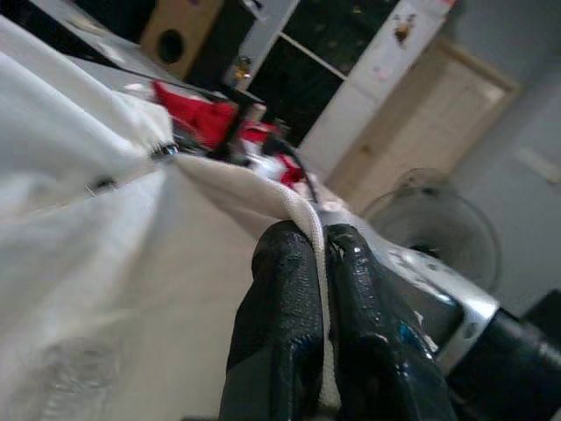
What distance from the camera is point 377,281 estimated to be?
0.07 m

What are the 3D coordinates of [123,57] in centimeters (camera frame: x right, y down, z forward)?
(-42.3, -40.2, 92.8)

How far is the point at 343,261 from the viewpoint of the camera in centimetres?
7.4

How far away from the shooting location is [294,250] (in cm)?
7.4

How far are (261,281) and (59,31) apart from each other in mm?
1117

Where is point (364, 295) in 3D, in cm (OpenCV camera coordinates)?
(1.4, 1.5, 6.5)

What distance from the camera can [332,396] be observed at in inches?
2.44

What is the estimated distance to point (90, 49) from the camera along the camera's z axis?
2.937 ft

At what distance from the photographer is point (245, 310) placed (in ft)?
0.22

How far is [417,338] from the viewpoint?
60 mm

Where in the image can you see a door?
(420, 140)

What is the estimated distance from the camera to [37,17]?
0.91 metres
